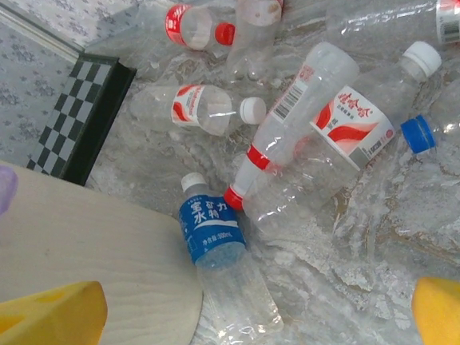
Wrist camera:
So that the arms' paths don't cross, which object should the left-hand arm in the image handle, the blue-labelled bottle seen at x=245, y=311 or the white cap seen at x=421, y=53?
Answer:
The blue-labelled bottle.
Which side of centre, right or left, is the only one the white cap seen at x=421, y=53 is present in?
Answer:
Right.
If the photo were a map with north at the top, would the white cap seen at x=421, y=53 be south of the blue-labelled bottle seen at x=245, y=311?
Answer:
No.
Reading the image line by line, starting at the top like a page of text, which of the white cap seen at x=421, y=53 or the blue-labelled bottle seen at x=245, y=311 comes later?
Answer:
The blue-labelled bottle.
